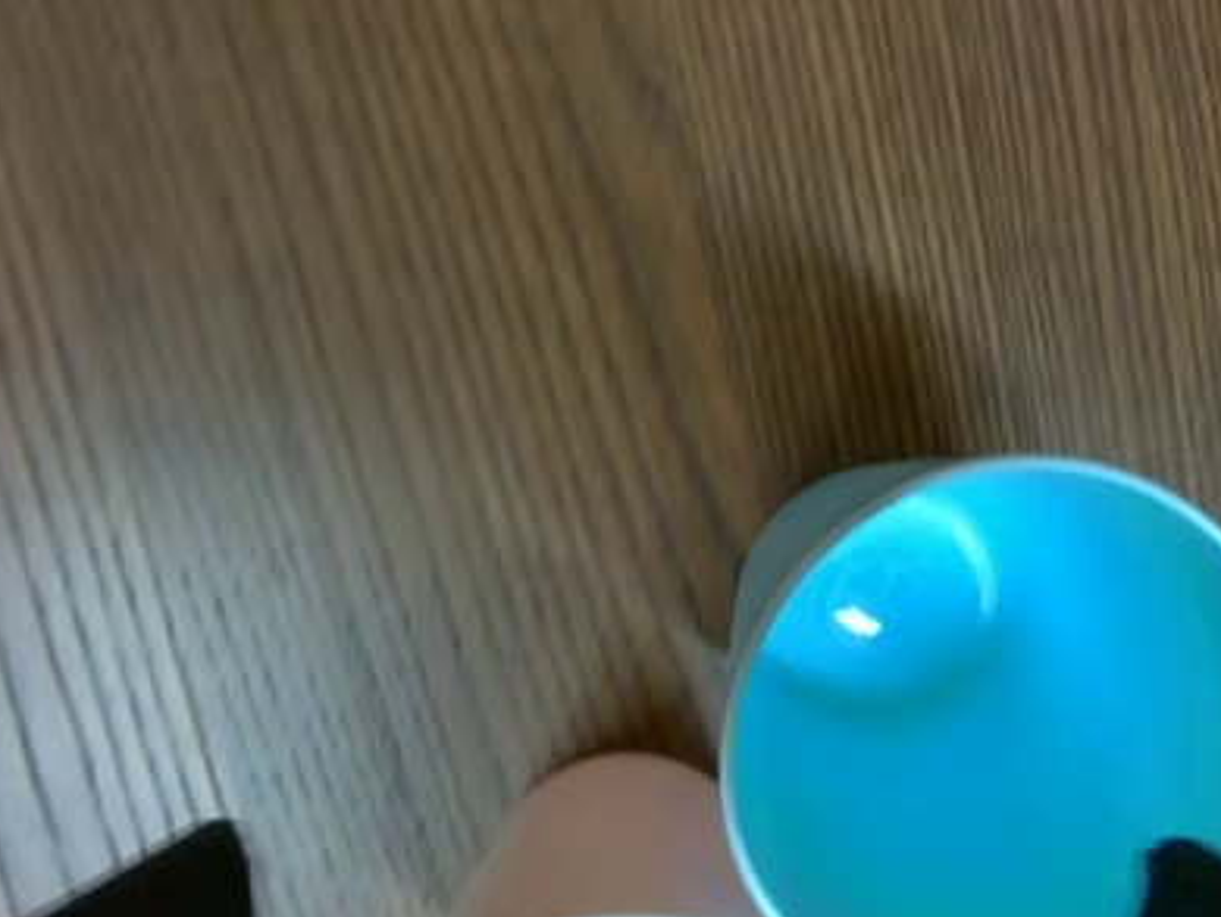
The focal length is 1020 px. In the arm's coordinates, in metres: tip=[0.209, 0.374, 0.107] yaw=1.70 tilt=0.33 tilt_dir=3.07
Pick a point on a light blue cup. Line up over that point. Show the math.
Light blue cup: at (1019, 683)
Going straight down, the gripper lands at: (665, 605)
Gap right in the picture ≈ 0.067 m
Gap up in the picture ≈ -0.011 m
Picture right, in the arm's axes = (cos(yaw), sin(yaw)) = (cos(1.70), sin(1.70)) = (-0.129, 0.992)
Picture up, in the arm's axes = (-sin(yaw), cos(yaw)) = (-0.992, -0.129)
Move = gap right × picture right + gap up × picture up = 0.067 × (-0.129, 0.992) + (-0.011) × (-0.992, -0.129) = (0.002, 0.068) m
New position = tip + move = (0.209, 0.374) + (0.002, 0.068) = (0.211, 0.442) m
Distance to move = √(0.002² + 0.068²) = 0.068 m
Lined up already (within 0.02 m)? 0.068 ≥ 0.02, so no
